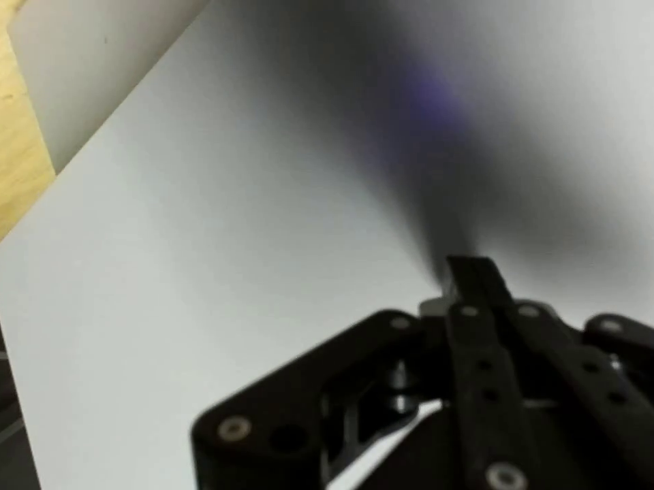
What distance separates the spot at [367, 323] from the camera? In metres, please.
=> Maybe 0.119 m.
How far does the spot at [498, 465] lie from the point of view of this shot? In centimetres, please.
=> Estimated at 6.8 cm.
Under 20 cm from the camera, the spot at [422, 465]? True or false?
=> true
